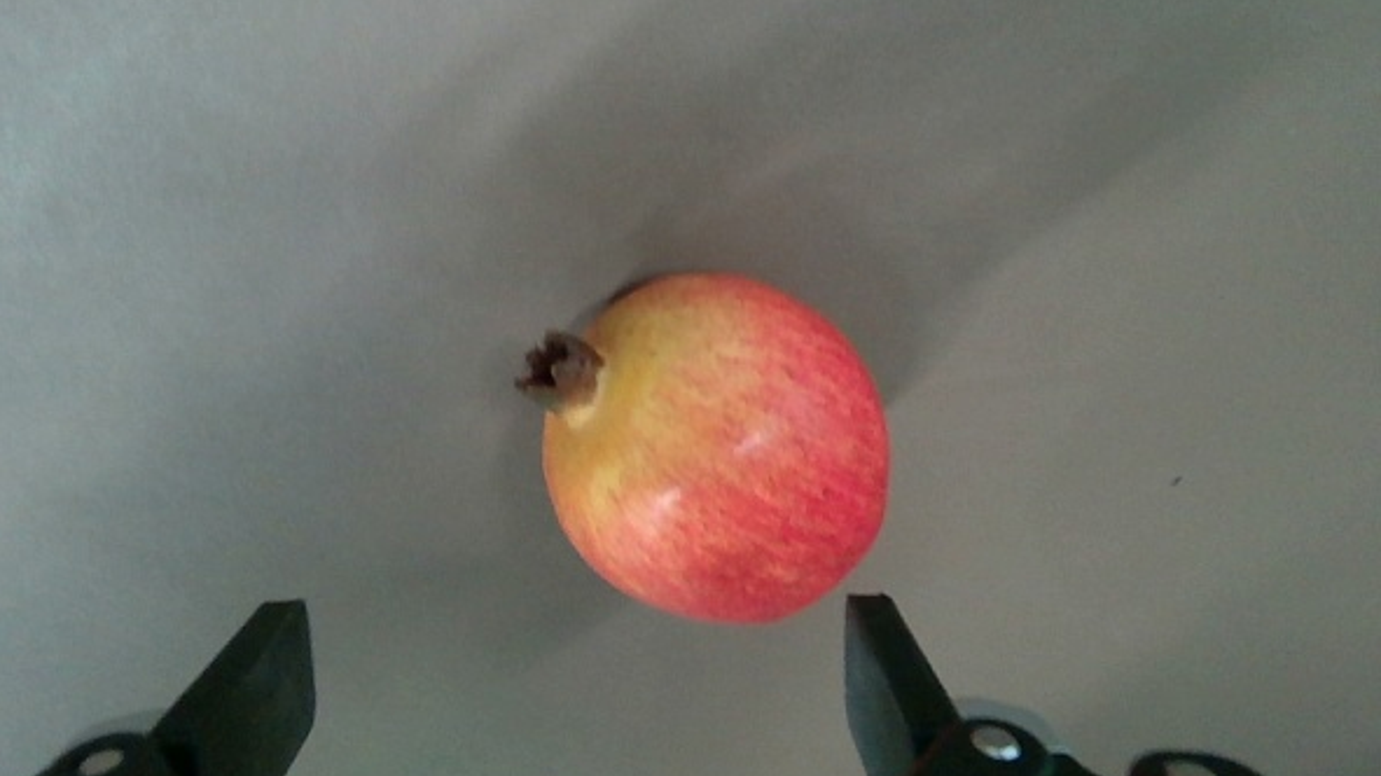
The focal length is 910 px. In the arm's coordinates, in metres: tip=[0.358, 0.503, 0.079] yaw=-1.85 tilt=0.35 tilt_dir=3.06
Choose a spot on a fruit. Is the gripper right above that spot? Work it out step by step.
Fruit: at (713, 421)
Going straight down, the gripper lands at: (576, 535)
Gap right in the image: about 0.027 m
Gap up in the image: about 0.026 m
Image right, in the arm's axes = (cos(yaw), sin(yaw)) = (cos(-1.85), sin(-1.85)) = (-0.276, -0.961)
Image up, in the arm's axes = (-sin(yaw), cos(yaw)) = (0.961, -0.276)
Move = gap right * image right + gap up * image up = 0.027 * (-0.276, -0.961) + 0.026 * (0.961, -0.276) = (0.018, -0.033) m
Goal = tip + move = (0.358, 0.503) + (0.018, -0.033) = (0.376, 0.470) m
Length of the move = sqrt(0.018^2 + (-0.033)^2) = 0.038 m
Lined up (within 0.02 m)? 0.038 >= 0.02, so no
